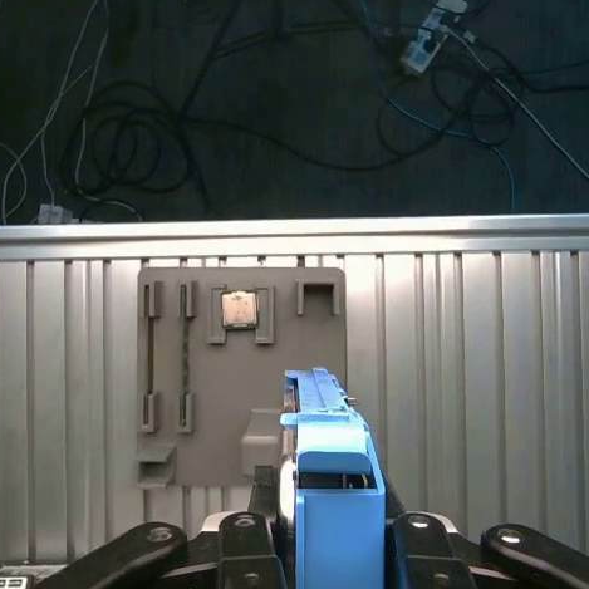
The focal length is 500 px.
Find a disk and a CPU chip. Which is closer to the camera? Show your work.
Disk: at (333, 482), depth ≈ 11.9 cm
CPU chip: at (241, 312), depth ≈ 48.4 cm
Compare the depths: 11.9 < 48.4
Closer: disk
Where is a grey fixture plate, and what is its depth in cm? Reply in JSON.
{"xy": [168, 364], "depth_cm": 49.3}
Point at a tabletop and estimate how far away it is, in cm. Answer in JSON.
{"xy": [514, 402], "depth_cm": 49.6}
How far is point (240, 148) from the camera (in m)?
1.363
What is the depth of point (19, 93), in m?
1.389
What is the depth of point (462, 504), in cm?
49.3
